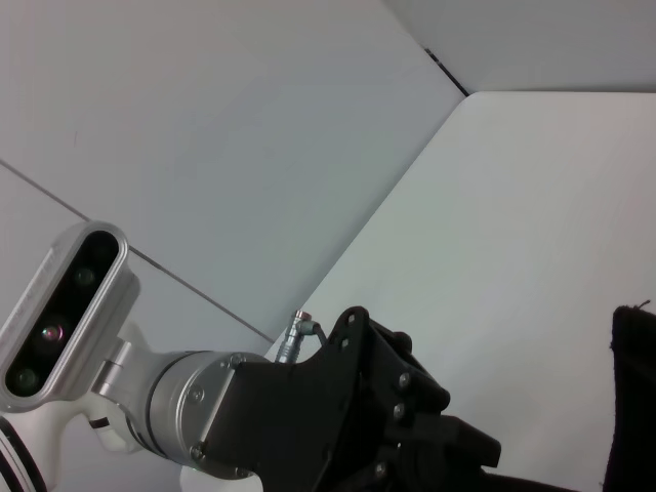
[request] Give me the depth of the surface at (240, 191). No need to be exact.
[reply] around 735 mm
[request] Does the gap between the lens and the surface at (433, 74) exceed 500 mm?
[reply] yes
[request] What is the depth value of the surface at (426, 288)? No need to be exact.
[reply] around 607 mm
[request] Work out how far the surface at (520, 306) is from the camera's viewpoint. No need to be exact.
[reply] around 501 mm
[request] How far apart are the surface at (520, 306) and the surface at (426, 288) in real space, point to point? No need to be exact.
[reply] around 121 mm
